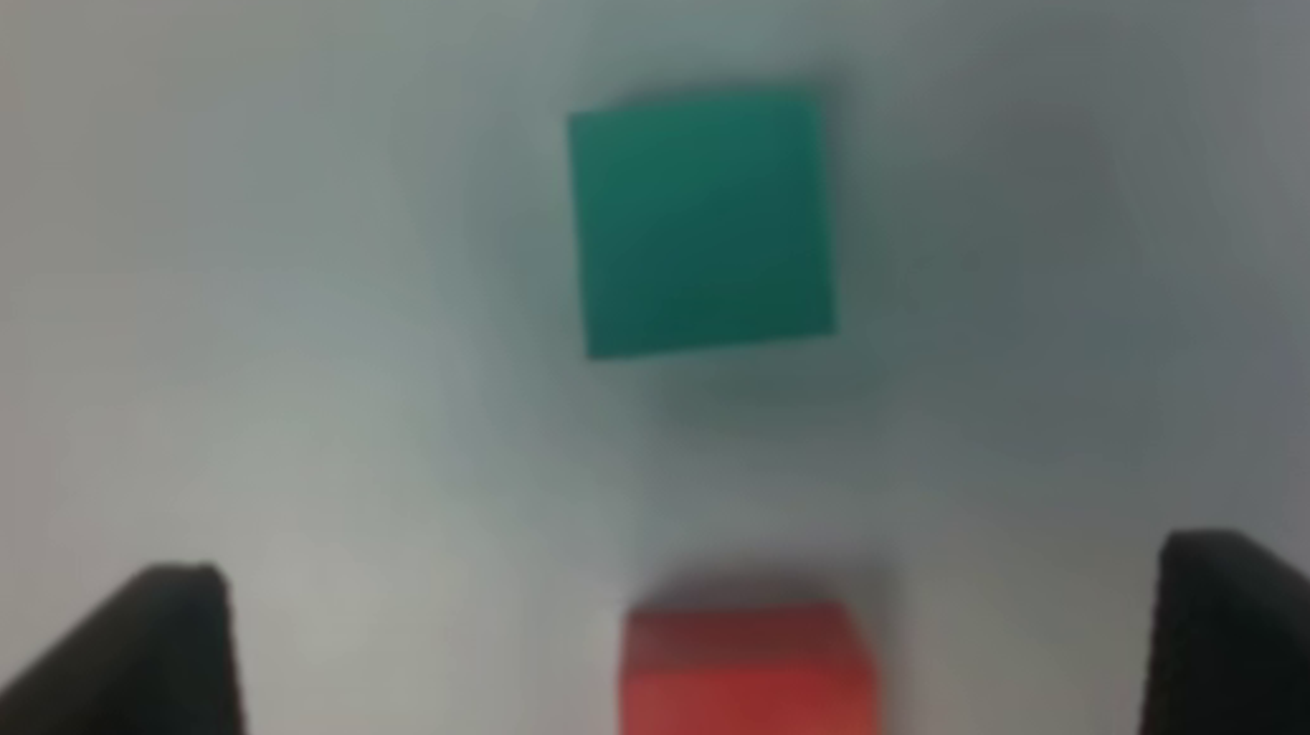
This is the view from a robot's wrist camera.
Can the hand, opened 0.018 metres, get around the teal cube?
Nope.
